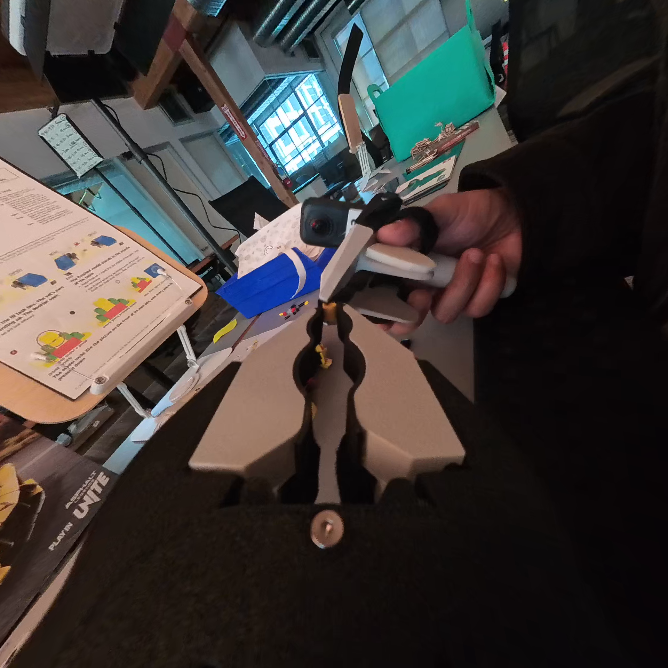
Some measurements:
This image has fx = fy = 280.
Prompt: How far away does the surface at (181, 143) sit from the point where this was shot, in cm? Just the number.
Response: 461.8

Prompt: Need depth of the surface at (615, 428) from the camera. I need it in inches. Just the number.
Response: 5.3

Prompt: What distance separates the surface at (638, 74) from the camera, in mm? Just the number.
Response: 584

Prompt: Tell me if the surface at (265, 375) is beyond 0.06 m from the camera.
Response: Yes.

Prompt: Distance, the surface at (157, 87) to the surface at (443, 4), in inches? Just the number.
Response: 190.2

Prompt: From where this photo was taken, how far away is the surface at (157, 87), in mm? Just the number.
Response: 3932

